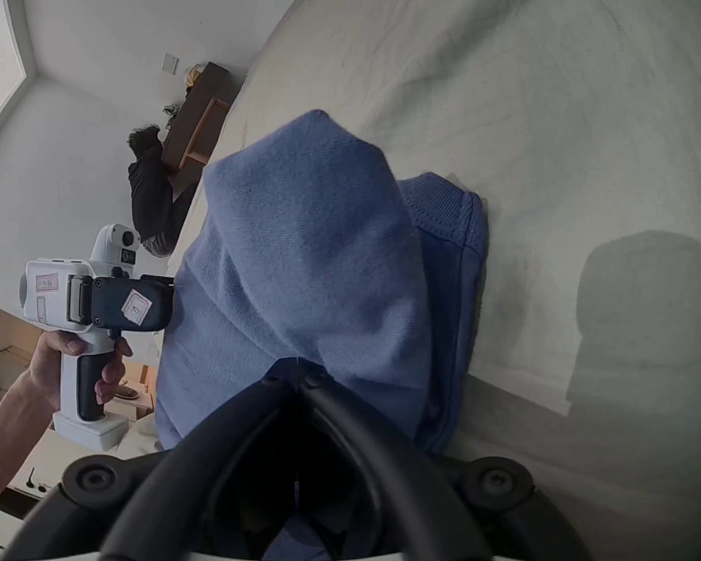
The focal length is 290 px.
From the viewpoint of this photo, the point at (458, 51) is 4 in away.
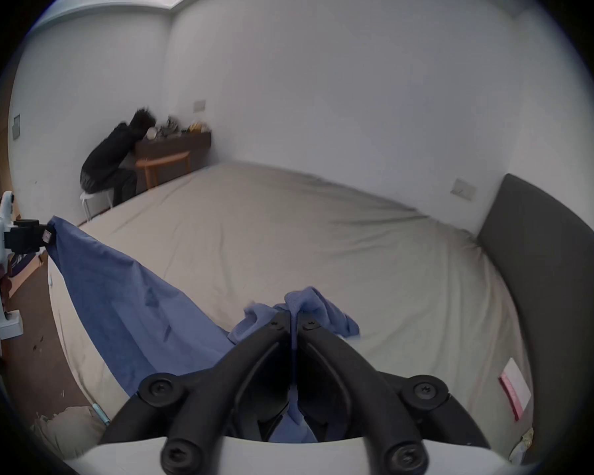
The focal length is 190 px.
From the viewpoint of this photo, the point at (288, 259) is 22 in away.
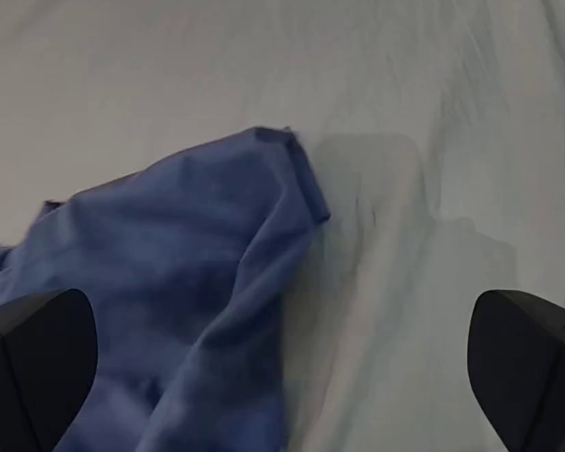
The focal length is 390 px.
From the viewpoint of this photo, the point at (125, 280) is 7 in away.
